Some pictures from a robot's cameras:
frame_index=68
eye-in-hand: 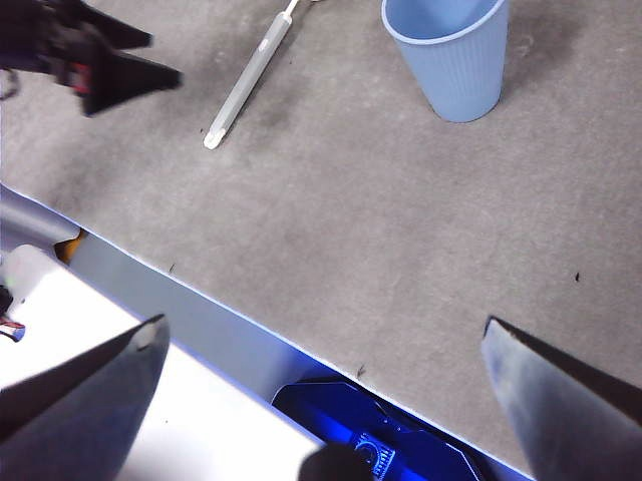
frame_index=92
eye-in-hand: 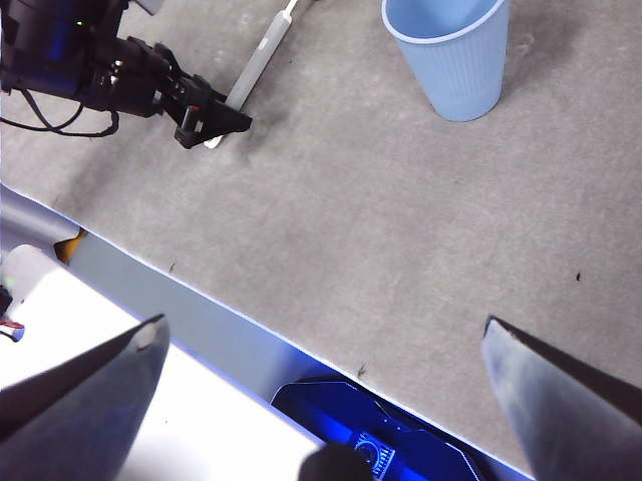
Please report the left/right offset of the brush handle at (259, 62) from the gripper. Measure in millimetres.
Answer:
Left by 74 mm.
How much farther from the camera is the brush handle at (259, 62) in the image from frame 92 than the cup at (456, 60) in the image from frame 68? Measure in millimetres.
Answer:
190 mm.
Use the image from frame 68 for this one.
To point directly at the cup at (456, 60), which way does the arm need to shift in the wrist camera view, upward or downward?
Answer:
Up.
